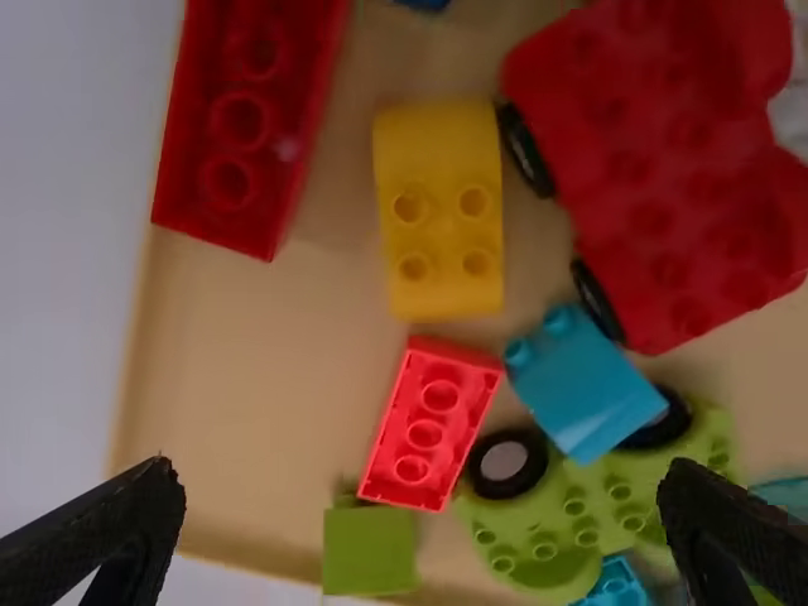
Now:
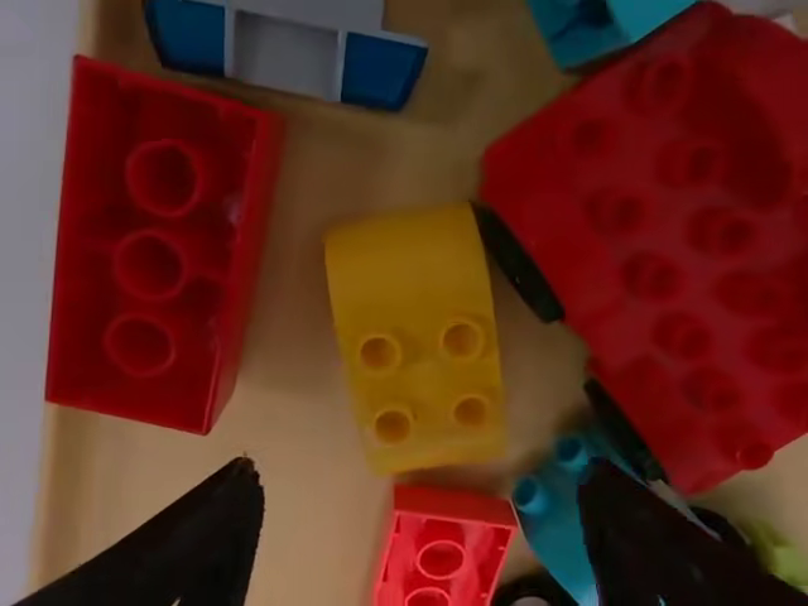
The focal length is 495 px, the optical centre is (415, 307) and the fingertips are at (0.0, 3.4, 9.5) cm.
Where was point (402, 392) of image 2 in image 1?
[423, 242]
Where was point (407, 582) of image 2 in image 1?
[411, 413]
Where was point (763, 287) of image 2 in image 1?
[719, 181]
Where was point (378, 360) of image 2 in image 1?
[407, 213]
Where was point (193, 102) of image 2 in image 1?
out of view
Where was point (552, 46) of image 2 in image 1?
out of view
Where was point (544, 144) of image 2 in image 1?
[555, 47]
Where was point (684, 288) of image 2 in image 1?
[655, 175]
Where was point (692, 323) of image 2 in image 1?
[659, 207]
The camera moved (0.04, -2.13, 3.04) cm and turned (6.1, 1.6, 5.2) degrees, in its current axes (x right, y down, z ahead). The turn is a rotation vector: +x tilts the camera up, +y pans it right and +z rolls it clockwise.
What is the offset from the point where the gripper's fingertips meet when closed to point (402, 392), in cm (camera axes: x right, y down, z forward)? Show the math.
In image 1: (423, 242)
Lens distortion: small
Corrected for the turn = (423, 242) rotated by (-6.1, -1.6, -5.2) degrees = (406, 295)
Shift in y = 295 - 392 = -97 px
Pixels from centre = 295 - 307 = -12 px
Depth = (focal length * move down - pixels from centre * move ahead) / shift = (495 * (-2.13) - (-12) * 3.04) / (-97) = (-1054.35 - (-36.48)) / (-97) = -1017.87 / (-97) = 10.5 cm
Right of the camera = (x - centre x) * depth / focal length = (402 - 415) * 10.5 / 495 = -0.3 cm
Down from the camera = (y - centre y) * depth / focal length = (392 - 307) * 10.5 / 495 = 1.8 cm
From the fingertips = (right, down, depth) - fingertips = (-0.3, 1.8, 10.5) - (0.0, 3.4, 9.5) = (-0.3, -1.6, 1.0) cm
Would closing now pinch that exact spot? no
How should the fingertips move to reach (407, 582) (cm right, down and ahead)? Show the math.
In image 1: (411, 413)
Lens distortion: small
Corrected for the turn = (411, 413) rotated by (-6.1, -1.6, -5.2) degrees = (409, 470)
Shift in y = 470 - 582 = -112 px
Pixels from centre = 470 - 307 = 163 px
Depth = (focal length * move down - pixels from centre * move ahead) / shift = (495 * (-2.13) - 163 * 3.04) / (-112) = (-1054.35 - 495.52) / (-112) = -1549.87 / (-112) = 13.8 cm
Right of the camera = (x - centre x) * depth / focal length = (407 - 415) * 13.8 / 495 = -0.2 cm
Down from the camera = (y - centre y) * depth / focal length = (582 - 307) * 13.8 / 495 = 7.7 cm
From the fingertips = (right, down, depth) - fingertips = (-0.2, 7.7, 13.8) - (0.0, 3.4, 9.5) = (-0.2, 4.3, 4.3) cm
Would closing now pinch that exact spot? no
